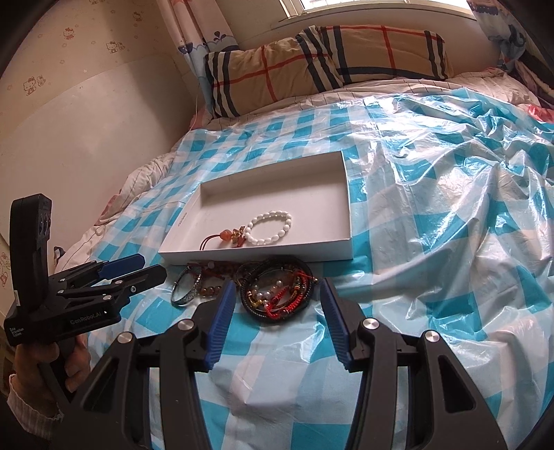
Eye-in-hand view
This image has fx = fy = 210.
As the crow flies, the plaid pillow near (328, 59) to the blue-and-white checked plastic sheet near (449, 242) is 943 millimetres.
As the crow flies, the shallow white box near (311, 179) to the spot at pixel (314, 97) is 591 millimetres.
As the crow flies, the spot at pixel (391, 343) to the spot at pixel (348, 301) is 33 millimetres.
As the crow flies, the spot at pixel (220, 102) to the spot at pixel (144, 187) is 572 millimetres.
